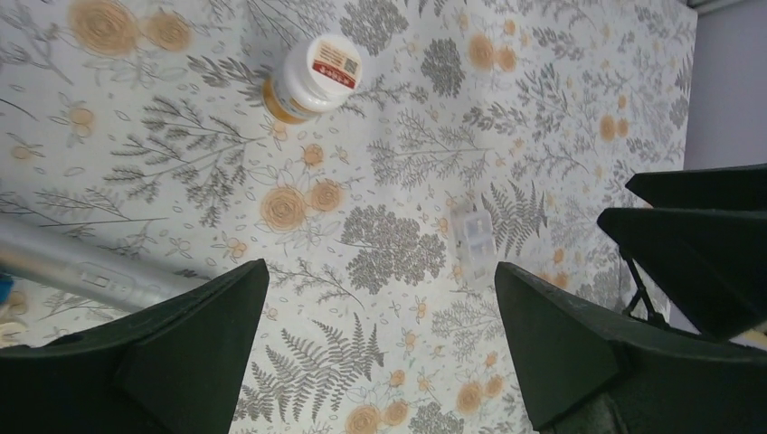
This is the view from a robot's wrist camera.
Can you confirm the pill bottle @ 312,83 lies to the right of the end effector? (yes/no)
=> no
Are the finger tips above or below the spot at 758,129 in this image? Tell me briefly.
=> In the image, the finger tips are below the spot at 758,129.
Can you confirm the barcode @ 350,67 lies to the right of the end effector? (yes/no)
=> no
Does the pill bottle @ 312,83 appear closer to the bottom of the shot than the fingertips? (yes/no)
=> No.
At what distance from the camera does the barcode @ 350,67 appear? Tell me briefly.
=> The barcode @ 350,67 sits 25.4 centimeters from the camera.
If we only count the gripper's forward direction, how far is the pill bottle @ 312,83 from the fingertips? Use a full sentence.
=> In the pointing direction, the distance still to close between the jaws and the pill bottle @ 312,83 is 14.3 centimeters.
